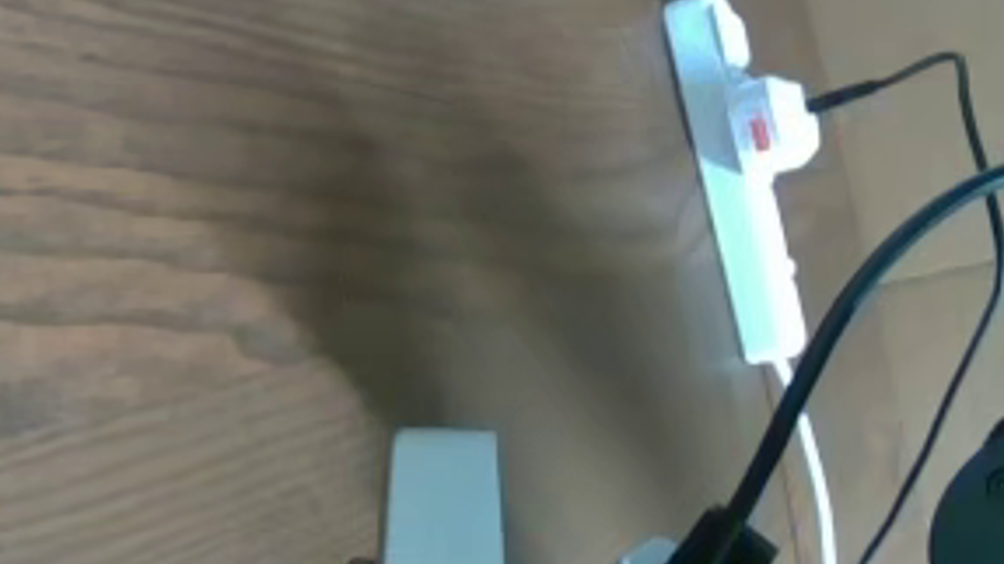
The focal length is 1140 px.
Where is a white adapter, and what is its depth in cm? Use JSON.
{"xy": [750, 120], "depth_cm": 60.9}
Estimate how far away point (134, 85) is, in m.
0.267
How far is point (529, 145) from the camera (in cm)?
45.4
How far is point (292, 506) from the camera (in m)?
0.288
